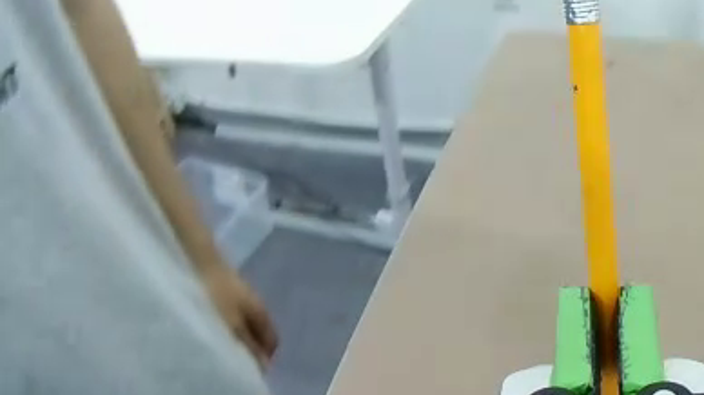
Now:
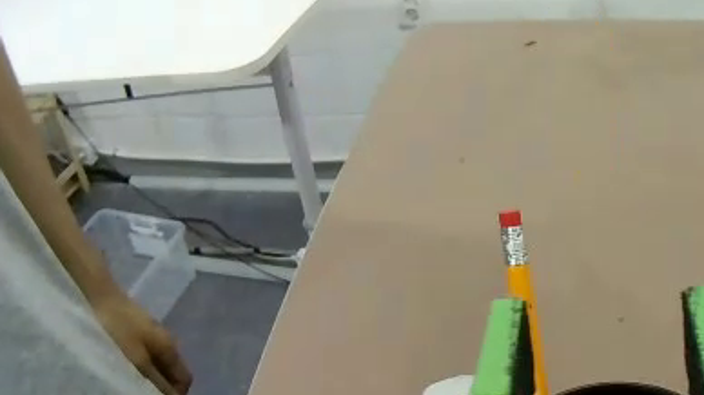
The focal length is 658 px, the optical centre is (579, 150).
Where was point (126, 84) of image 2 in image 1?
[232, 63]
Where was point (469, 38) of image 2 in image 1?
[557, 51]
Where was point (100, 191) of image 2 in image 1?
[186, 138]
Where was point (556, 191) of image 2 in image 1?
[621, 213]
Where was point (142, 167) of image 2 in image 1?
[229, 120]
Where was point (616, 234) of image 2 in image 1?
[667, 259]
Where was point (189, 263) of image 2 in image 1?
[269, 216]
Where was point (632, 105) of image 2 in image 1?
[699, 135]
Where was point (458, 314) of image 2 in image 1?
[524, 317]
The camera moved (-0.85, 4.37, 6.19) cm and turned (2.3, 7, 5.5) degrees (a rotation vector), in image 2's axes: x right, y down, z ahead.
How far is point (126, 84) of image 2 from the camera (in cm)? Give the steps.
In image 1: (232, 63)
Lens distortion: too large to triangulate
Depth ≈ 64.1 cm
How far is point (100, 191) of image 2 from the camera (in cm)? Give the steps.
In image 1: (186, 138)
Lens distortion: too large to triangulate
Depth ≈ 186.7 cm
